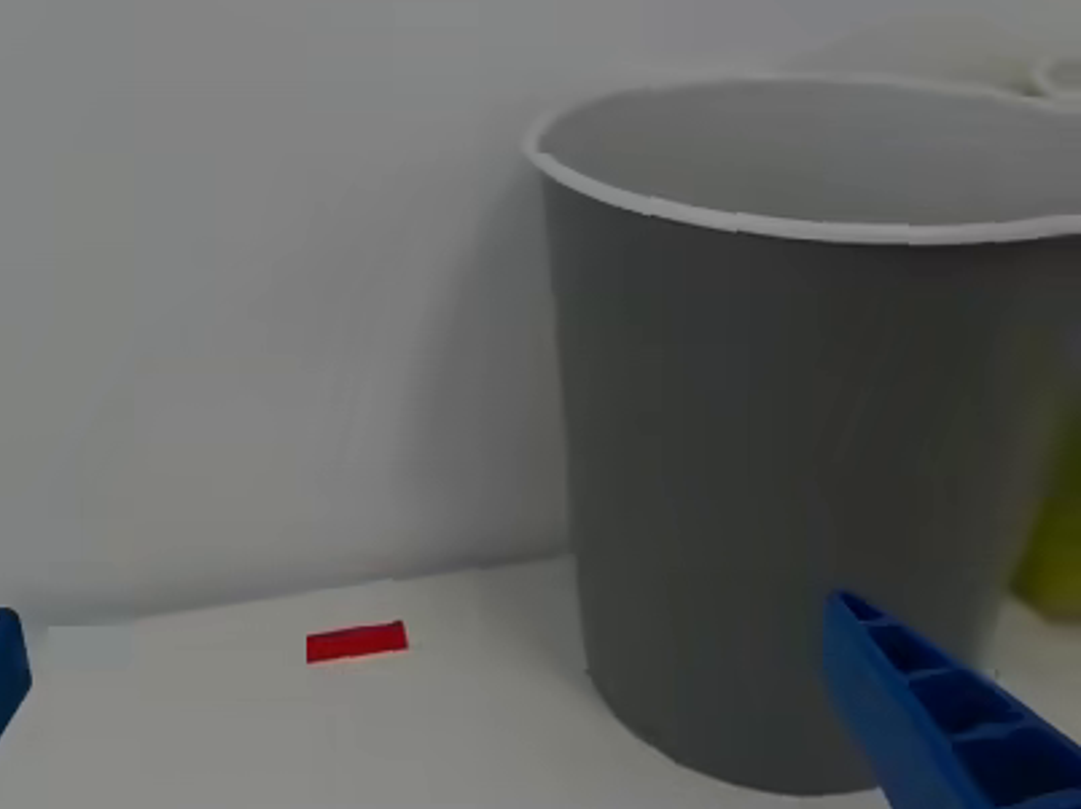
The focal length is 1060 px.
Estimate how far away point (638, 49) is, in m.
0.438
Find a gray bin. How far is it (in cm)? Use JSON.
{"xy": [799, 442], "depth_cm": 31.7}
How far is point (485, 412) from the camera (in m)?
0.493
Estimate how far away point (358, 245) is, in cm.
45.0
